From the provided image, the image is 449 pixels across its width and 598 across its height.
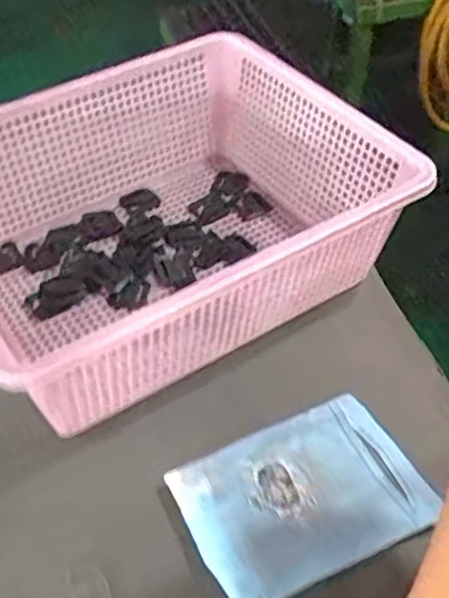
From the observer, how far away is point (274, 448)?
49.2cm

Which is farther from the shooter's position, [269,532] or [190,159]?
[190,159]

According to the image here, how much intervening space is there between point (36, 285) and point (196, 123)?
0.835ft

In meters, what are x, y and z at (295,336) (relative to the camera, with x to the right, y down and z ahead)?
(0.062, 0.033, 0.603)

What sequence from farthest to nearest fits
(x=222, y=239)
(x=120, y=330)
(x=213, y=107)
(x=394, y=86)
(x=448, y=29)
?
(x=394, y=86)
(x=448, y=29)
(x=213, y=107)
(x=222, y=239)
(x=120, y=330)

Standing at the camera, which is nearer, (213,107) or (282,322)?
(282,322)

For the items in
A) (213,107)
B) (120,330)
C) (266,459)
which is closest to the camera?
(120,330)

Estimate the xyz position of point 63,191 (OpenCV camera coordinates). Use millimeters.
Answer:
(-165, -110, 700)

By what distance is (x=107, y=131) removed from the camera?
70.6cm

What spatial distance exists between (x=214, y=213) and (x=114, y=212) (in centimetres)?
10.5

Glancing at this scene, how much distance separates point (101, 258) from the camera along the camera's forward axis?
2.195 ft

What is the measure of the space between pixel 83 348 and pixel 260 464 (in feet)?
0.502

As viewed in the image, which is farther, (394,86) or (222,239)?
(394,86)

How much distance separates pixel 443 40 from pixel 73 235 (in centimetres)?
105.2

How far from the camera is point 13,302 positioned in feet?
2.055

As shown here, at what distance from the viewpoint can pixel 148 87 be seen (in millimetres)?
710

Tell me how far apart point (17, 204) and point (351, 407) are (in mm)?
379

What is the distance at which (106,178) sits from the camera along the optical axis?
0.723 metres

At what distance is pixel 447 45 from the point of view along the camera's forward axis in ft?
4.752

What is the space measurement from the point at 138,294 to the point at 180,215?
12.1 cm

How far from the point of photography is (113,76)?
2.230ft

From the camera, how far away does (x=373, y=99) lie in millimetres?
1605

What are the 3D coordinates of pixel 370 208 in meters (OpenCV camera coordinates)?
(0.110, -0.068, 0.530)
